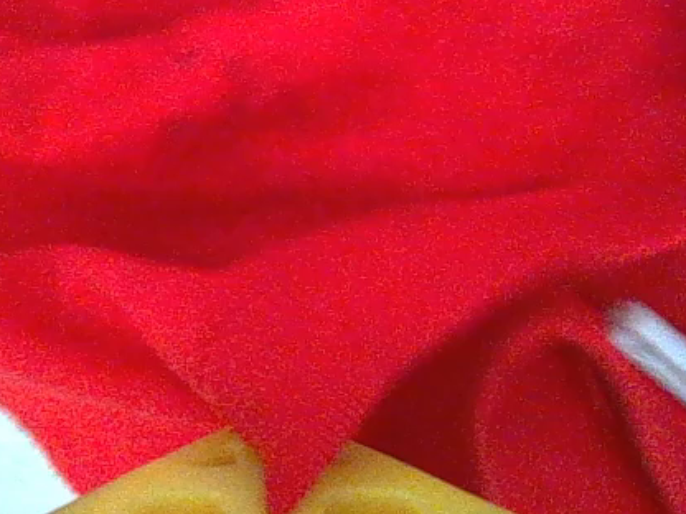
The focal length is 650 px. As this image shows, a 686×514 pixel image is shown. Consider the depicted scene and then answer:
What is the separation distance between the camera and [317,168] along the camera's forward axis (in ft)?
0.551

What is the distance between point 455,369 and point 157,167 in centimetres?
9.2

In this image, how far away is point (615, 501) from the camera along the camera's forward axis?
0.167 metres

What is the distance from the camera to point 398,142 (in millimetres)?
165

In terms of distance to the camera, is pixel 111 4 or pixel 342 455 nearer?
pixel 342 455

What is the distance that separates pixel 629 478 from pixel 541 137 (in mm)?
85

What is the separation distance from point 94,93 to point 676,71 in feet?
0.459

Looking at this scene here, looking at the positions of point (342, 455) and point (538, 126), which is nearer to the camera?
point (342, 455)

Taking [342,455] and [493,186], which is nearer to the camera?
[342,455]

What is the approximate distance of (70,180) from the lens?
0.548ft

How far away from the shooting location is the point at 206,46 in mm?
156

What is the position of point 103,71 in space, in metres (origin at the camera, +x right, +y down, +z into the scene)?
(-0.062, -0.048, 0.160)

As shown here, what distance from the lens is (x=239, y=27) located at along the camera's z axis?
15.6 cm

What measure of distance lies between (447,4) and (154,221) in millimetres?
93

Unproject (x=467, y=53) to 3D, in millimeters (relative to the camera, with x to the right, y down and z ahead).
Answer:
(29, -49, 156)

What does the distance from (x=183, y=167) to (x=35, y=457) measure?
99 millimetres

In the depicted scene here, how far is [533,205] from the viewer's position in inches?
6.26

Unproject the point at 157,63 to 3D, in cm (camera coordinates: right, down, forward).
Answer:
(-4.7, -4.9, 15.8)

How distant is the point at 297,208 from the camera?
0.171m

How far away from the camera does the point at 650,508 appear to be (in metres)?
0.167

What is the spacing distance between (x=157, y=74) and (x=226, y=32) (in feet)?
0.068
